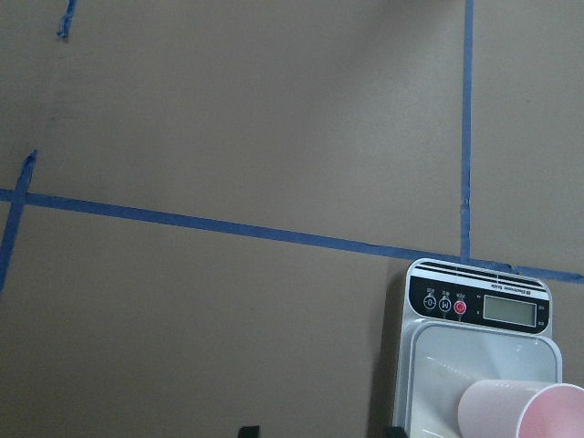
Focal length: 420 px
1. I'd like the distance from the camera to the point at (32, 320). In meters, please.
0.333 m.
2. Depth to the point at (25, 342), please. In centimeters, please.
32.9 cm.
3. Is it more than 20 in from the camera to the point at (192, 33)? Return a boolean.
False
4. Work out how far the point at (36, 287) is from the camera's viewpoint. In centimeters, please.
33.8 cm.
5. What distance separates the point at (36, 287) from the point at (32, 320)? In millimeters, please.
26 mm.
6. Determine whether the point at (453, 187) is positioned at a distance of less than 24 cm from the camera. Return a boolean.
False
